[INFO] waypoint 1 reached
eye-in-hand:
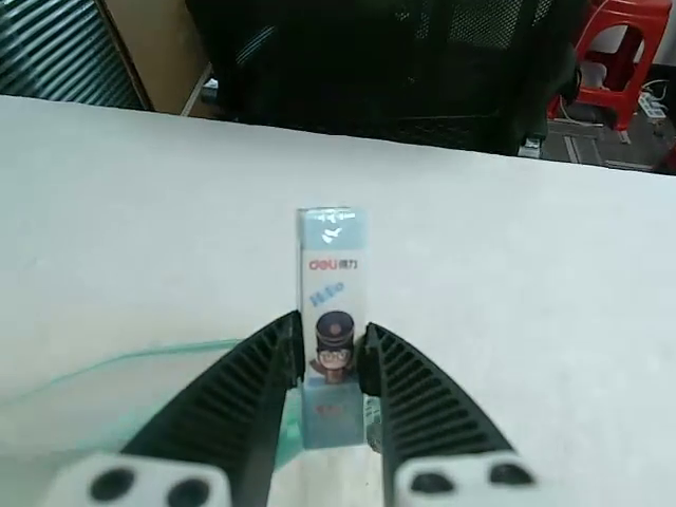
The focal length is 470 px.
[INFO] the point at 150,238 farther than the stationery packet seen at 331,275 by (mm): 253
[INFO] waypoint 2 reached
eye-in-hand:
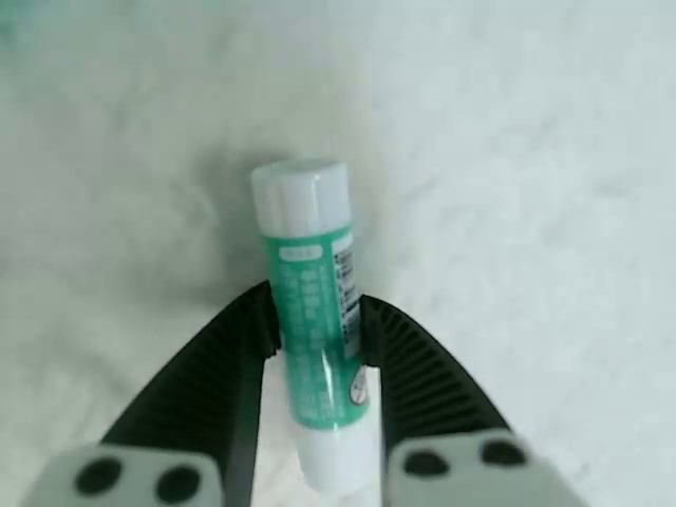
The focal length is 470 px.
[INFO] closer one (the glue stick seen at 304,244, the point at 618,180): glue stick seen at 304,244
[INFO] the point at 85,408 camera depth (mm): 144
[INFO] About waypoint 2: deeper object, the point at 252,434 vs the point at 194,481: point at 252,434
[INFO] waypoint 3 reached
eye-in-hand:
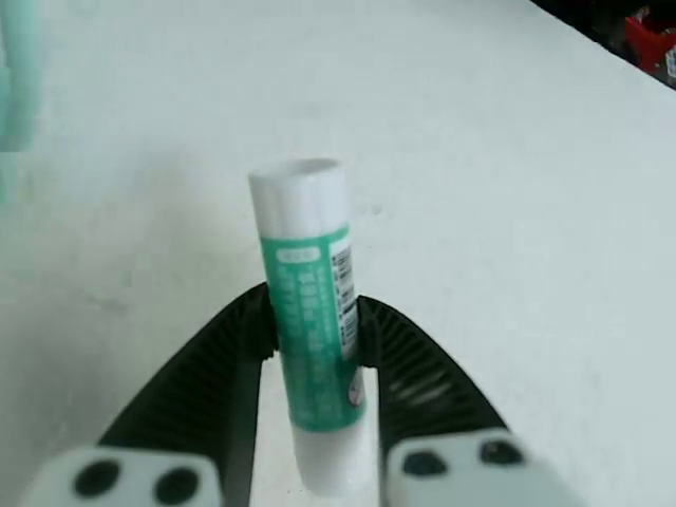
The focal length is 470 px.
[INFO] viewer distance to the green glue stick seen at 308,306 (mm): 122
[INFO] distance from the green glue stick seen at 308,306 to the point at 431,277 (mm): 130
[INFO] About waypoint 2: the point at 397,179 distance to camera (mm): 142
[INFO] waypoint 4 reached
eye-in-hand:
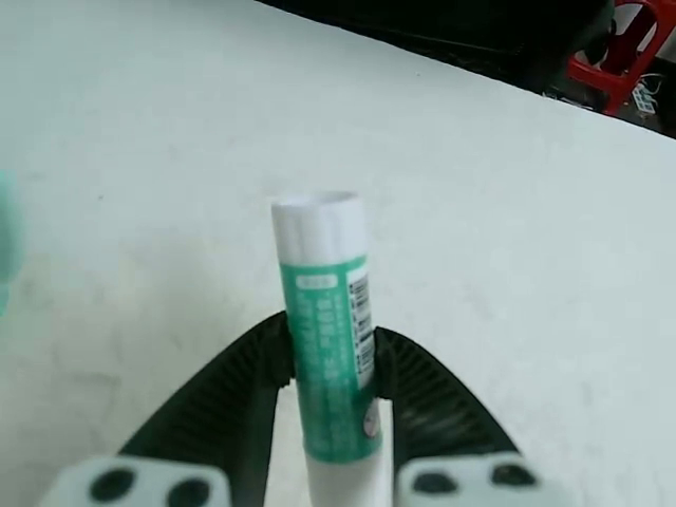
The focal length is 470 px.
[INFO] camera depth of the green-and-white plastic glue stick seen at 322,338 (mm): 118
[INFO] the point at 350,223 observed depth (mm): 115
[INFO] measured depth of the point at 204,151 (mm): 258
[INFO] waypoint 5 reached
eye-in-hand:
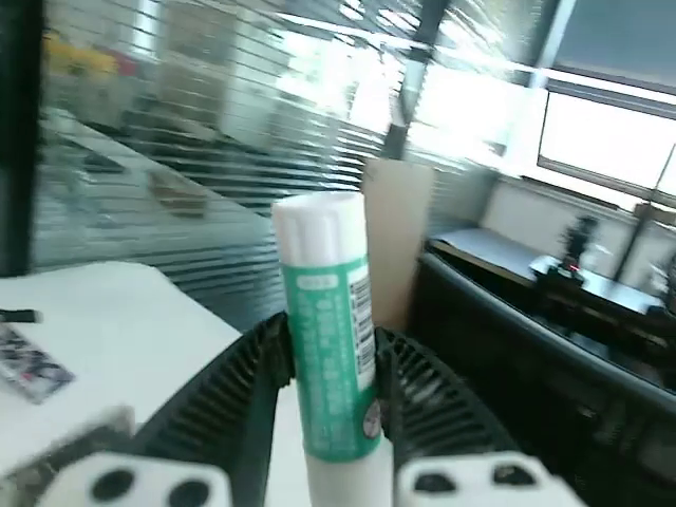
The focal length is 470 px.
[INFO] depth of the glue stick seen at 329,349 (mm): 120
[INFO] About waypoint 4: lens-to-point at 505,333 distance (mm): 233
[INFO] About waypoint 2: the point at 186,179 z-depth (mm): 136
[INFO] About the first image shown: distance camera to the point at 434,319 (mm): 340
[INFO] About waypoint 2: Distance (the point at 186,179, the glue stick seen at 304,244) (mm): 44
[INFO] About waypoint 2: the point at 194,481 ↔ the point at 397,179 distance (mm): 97
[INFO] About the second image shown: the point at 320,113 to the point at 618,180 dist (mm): 99
